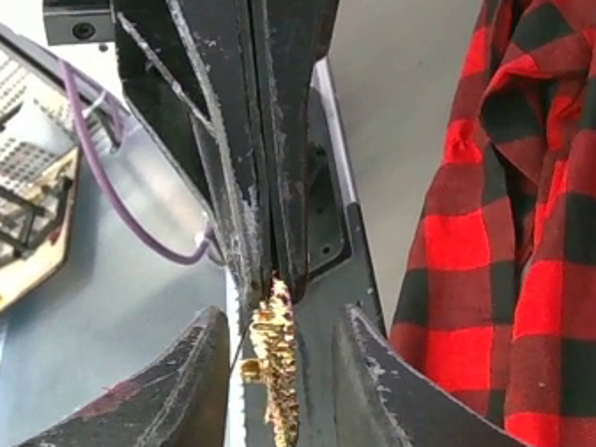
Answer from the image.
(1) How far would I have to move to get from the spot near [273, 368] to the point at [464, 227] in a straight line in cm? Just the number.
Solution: 30.9
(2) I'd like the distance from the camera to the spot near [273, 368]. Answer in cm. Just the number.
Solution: 13.7
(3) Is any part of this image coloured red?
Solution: Yes, it is.
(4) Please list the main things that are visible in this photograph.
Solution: Black gripper, shiny gold object, checked fabric, purple cable
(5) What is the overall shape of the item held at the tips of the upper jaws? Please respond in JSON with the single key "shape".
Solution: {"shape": "long and narrow"}
